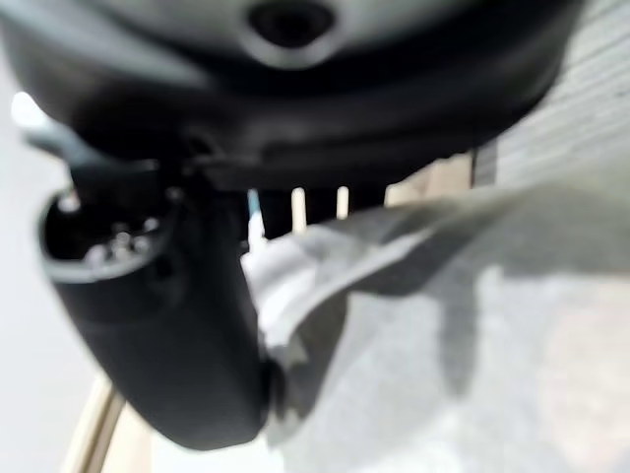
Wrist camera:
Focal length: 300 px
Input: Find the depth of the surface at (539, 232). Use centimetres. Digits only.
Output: 8.0
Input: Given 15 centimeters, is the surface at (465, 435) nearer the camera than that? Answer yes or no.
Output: yes
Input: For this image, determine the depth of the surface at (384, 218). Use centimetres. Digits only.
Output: 10.1
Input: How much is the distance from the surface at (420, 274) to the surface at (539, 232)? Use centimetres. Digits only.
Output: 3.3
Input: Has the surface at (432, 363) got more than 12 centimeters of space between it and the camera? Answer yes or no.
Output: no
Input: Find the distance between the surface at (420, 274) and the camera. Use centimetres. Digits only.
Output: 8.7
